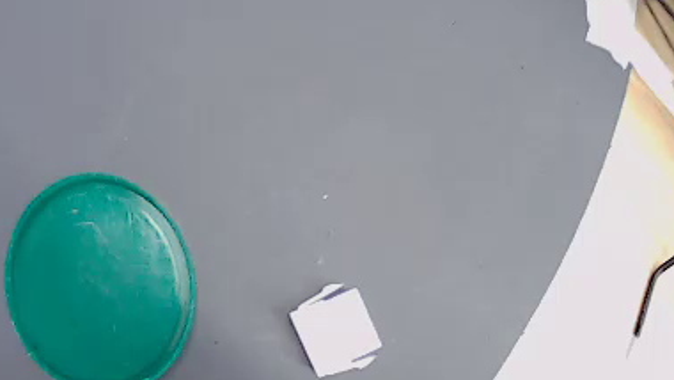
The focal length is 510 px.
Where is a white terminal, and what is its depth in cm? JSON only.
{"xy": [336, 332], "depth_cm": 16.4}
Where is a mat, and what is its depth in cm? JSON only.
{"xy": [266, 32], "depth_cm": 19.3}
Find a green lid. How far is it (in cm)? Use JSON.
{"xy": [98, 281], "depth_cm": 17.2}
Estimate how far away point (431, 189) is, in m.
0.182
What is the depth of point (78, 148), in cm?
18.4
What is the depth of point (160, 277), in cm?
17.2
